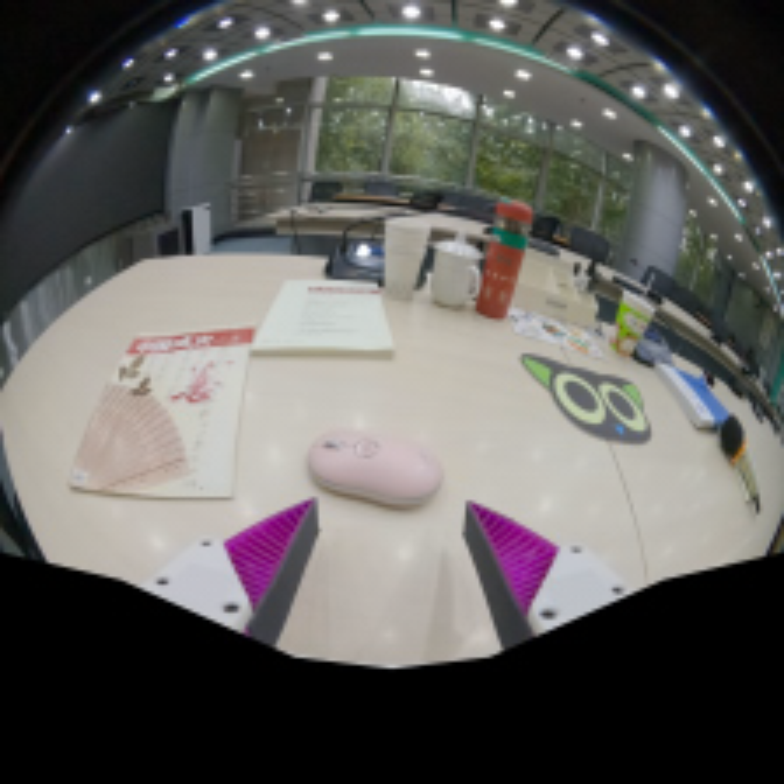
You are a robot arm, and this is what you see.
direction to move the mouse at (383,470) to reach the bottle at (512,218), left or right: right
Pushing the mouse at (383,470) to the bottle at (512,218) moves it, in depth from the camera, farther
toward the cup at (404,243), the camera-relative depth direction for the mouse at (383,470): farther
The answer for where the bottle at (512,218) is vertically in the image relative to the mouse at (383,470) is up.
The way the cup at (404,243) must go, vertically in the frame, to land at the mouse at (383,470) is down.
